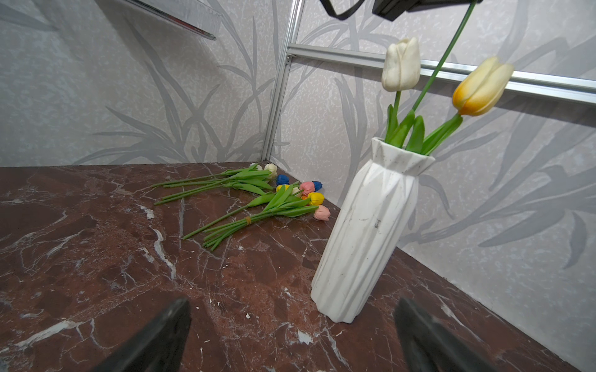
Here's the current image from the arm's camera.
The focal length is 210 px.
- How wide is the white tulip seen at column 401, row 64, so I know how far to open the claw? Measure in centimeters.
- 3.3 cm
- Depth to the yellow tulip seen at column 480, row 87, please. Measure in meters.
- 0.194 m
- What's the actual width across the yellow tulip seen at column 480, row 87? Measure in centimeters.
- 3.4 cm
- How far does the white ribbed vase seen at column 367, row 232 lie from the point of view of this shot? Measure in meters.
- 0.250 m
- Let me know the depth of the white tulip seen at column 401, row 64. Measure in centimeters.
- 20.2 cm
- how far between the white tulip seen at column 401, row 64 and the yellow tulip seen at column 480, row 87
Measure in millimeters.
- 74 mm
